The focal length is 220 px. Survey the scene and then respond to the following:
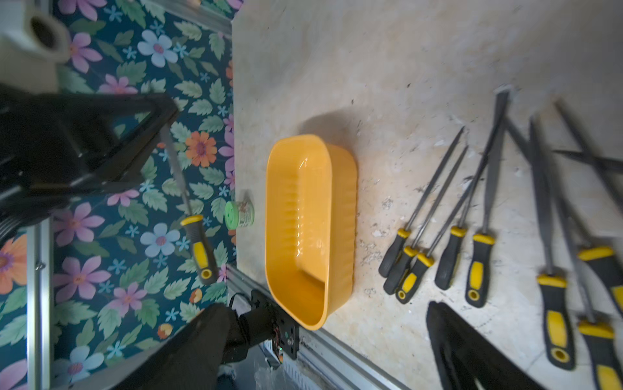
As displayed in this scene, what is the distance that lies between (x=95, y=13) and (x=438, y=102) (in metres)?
0.78

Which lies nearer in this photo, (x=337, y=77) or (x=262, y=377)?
(x=337, y=77)

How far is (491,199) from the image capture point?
19.7 cm

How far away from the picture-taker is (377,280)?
0.944 feet

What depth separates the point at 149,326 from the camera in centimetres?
61.3

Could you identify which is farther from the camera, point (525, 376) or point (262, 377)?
point (262, 377)

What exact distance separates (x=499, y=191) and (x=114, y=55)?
817 mm

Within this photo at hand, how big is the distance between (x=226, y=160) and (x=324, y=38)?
0.50 metres

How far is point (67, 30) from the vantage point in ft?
1.62

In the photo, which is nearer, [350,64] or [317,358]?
[350,64]

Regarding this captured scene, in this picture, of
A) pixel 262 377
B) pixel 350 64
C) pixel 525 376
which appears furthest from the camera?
pixel 262 377

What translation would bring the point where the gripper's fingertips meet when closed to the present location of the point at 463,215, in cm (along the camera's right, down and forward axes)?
(13.4, -2.9, 11.4)

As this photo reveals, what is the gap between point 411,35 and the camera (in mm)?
247

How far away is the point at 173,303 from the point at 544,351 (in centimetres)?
79.1

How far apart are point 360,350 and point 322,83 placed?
0.38 metres

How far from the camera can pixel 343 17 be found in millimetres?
321

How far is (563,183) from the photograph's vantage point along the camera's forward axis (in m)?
0.16

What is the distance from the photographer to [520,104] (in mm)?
181

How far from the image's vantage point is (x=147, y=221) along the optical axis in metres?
0.59

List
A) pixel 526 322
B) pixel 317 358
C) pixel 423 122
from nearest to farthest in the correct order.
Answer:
pixel 526 322
pixel 423 122
pixel 317 358

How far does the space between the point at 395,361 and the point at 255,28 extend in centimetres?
68.3

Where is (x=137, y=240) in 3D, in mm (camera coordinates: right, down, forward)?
(-481, 122, 582)

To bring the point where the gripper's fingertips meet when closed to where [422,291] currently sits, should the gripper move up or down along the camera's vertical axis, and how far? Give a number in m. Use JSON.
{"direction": "down", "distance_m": 0.053}

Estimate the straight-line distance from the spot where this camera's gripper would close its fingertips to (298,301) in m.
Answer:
0.28

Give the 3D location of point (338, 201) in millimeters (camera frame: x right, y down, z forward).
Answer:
(26, 12, 271)

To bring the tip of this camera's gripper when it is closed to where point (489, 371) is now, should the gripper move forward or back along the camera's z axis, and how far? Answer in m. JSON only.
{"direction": "back", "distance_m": 0.033}

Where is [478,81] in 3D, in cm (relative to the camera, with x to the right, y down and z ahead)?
(14.9, -9.5, 20.2)
